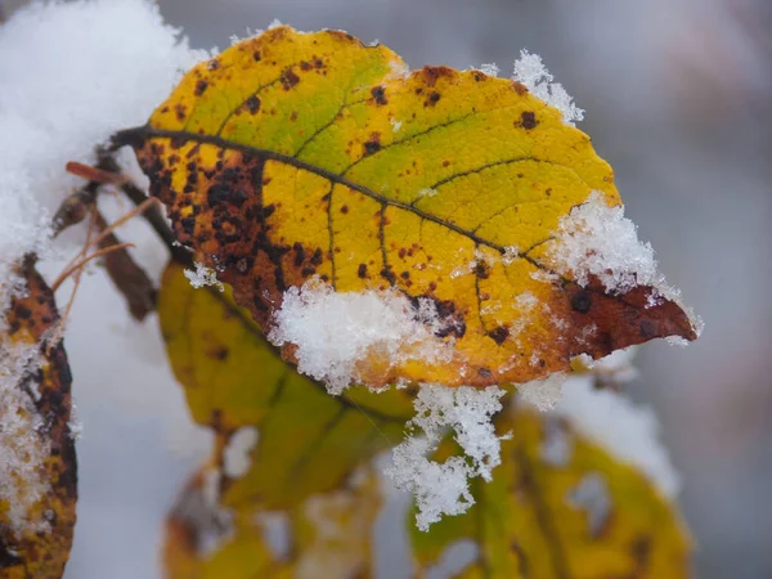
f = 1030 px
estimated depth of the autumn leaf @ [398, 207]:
10.7 centimetres.
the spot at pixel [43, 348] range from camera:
11.4 centimetres.
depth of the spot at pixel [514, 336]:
10.2 centimetres.
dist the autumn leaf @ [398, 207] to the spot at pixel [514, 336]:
1.8 centimetres.
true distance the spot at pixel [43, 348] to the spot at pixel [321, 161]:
3.7 centimetres.
